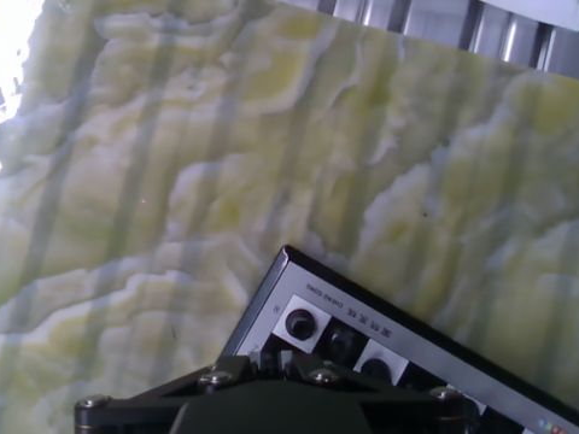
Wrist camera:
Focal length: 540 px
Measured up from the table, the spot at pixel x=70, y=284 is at 0 cm.
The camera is 29 cm above the table.
